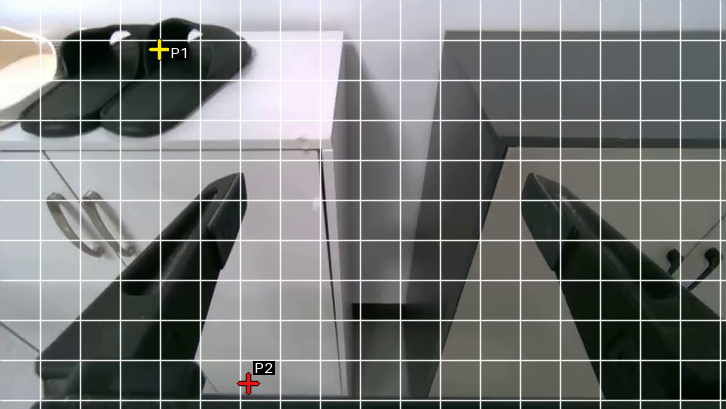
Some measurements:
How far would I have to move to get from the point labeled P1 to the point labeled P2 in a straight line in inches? 22.2 inches
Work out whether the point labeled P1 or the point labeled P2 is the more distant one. the point labeled P2
